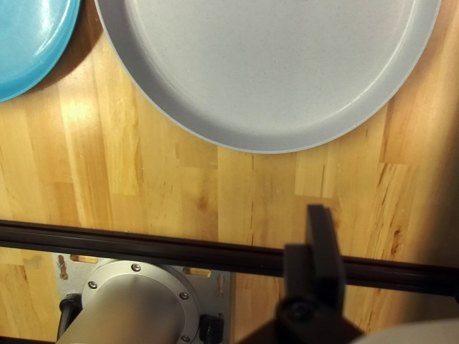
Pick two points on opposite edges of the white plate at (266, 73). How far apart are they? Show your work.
Physical size ≈ 21.3 cm
Edges: (132, 76), (407, 76)
Apparent size = 407 − 132 = 275 px
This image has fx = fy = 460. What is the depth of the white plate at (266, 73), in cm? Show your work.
Distance from the camera = focal length × physical size ÷ apparent size = 460 × 21.3 ÷ 275 = 35.6 cm
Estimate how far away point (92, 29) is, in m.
0.370
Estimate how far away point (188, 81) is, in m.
0.376
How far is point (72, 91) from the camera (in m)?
0.396
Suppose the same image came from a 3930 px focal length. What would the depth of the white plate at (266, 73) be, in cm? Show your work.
Distance from the camera = focal length × physical size ÷ apparent size = 3930 × 21.3 ÷ 275 = 304.4 cm
